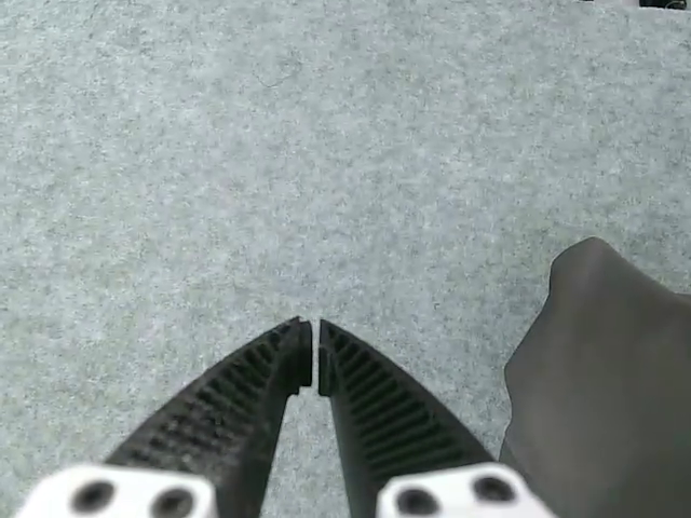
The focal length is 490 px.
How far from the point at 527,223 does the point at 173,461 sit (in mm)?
252

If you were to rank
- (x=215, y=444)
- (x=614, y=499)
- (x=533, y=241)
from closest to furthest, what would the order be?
1. (x=215, y=444)
2. (x=614, y=499)
3. (x=533, y=241)

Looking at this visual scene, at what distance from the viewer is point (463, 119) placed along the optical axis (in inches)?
11.84

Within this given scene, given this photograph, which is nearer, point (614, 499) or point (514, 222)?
point (614, 499)

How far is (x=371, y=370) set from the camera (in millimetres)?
109

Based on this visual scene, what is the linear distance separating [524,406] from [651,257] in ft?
0.372

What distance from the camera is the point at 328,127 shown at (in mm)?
307

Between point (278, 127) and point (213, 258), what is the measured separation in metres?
0.092

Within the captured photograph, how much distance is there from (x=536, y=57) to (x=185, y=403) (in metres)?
0.298

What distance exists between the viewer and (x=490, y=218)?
0.289 m

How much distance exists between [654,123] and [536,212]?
89 millimetres

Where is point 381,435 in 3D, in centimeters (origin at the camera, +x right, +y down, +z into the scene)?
(0.8, 3.3, 9.0)

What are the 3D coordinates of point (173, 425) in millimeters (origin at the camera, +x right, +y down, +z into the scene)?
(-30, 31, 89)

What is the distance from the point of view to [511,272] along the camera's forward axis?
11.11 inches

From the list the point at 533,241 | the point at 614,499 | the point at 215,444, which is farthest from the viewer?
the point at 533,241

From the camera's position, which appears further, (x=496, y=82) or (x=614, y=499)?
(x=496, y=82)

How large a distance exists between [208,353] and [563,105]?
0.258 m

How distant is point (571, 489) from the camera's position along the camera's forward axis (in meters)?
0.230

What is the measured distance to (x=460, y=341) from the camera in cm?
27.7

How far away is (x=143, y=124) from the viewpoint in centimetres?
32.0

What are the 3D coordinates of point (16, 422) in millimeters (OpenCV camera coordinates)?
(-191, 99, 290)

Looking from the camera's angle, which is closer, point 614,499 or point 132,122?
point 614,499

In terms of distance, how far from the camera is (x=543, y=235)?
28.4cm
